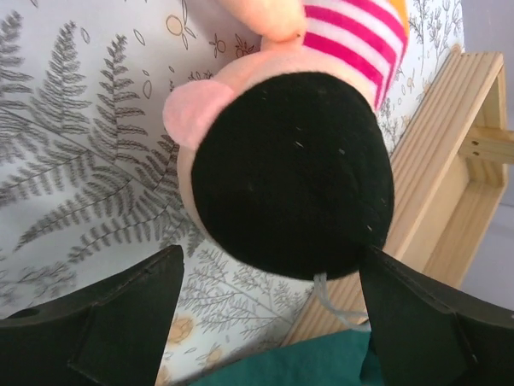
How far is the striped shirt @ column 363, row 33 from where the fingertips are?
Approx. 10.4cm.

Which is closest to the pincers, the green cloth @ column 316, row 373 or the doll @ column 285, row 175?
The doll.

